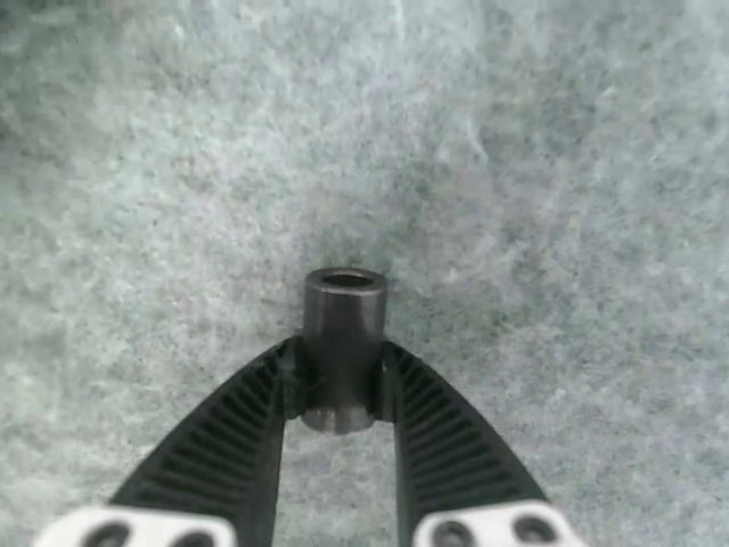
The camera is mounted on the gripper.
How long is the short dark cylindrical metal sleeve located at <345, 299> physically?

About 38 millimetres

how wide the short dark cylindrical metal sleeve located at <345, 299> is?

About 18 millimetres

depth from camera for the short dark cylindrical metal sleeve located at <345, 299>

About 110 millimetres

